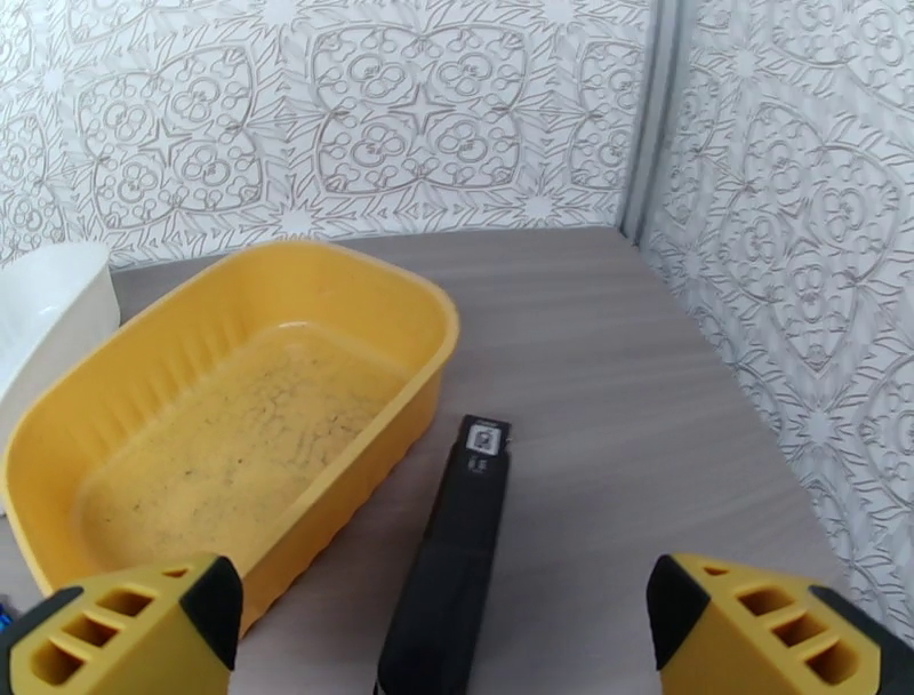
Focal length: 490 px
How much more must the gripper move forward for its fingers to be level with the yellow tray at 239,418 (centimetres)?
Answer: 15.2 centimetres
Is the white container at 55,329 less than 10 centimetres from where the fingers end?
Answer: No
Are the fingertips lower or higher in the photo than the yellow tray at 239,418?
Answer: Lower
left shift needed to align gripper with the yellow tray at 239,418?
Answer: Yes
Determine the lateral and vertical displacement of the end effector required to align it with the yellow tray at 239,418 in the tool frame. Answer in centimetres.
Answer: Left by 12.6 centimetres, then down by 6.6 centimetres
